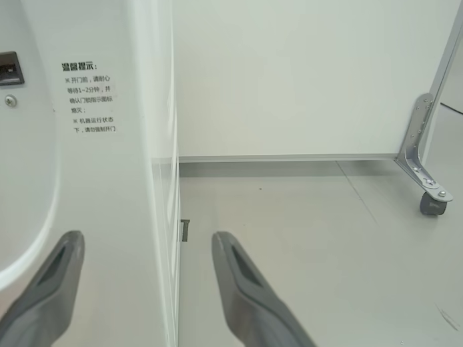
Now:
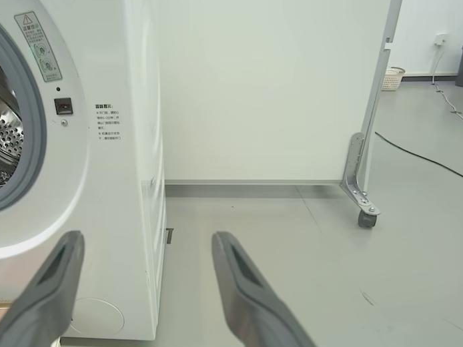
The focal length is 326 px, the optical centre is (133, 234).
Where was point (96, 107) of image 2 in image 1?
[64, 70]
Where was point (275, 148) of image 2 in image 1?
[317, 114]
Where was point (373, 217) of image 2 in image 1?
[443, 203]
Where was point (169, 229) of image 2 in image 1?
[185, 220]
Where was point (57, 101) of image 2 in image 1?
out of view
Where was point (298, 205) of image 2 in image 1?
[341, 185]
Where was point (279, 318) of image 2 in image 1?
on the gripper
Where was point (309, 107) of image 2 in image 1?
[367, 59]
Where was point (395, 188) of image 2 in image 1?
[457, 161]
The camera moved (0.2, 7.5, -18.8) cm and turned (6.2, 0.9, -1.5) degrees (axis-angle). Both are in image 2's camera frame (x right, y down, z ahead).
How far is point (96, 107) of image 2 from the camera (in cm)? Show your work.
Match in image 1: (64, 70)
Lens distortion: small
With the camera's turn undone = (64, 70) rotated by (-6.2, -0.9, 1.5) degrees = (66, 110)
Parallax in x = 66 − 96 = -30 px
Pixels from centre = 66 − 133 = -67 px
Depth = (focal length × move right − pixels from centre × move ahead) / parallax = (326 × 0.2 − (-67) × (-18.8)) / (-30) = (65.2 − 1259.6) / (-30) = -1194.4 / (-30) = 39.8 cm
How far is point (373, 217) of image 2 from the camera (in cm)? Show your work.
Match in image 1: (443, 203)
Lens distortion: too large to triangulate
Depth ≈ 90.1 cm
